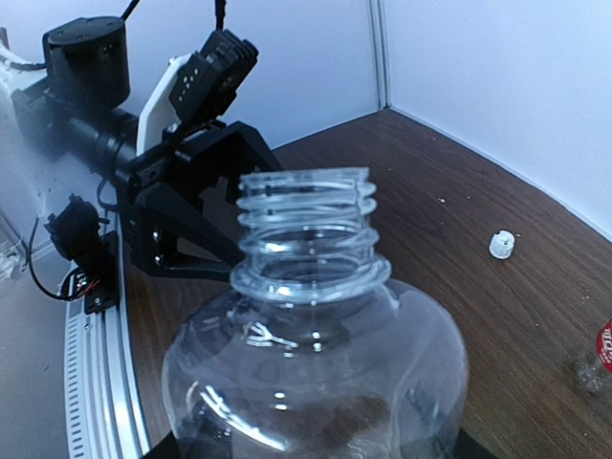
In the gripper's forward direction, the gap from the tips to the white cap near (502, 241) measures 29cm.
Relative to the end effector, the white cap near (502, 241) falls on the right.
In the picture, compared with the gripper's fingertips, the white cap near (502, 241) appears higher.
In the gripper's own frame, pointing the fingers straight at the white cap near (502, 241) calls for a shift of 26cm to the right and 9cm down.
